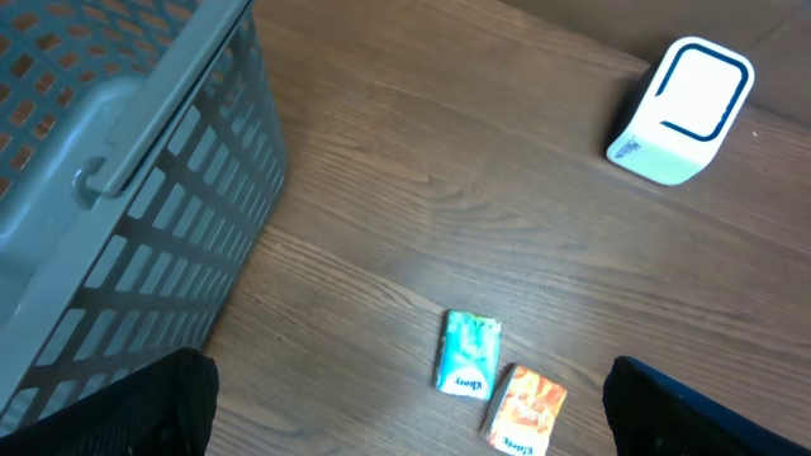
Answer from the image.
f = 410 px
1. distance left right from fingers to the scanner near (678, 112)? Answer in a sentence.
The left/right gap between the gripper fingers and the scanner near (678, 112) measures 0.273 metres right.
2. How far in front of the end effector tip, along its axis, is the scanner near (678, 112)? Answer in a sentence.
The along-axis distance from the fingertips to the scanner near (678, 112) works out to 0.350 metres.
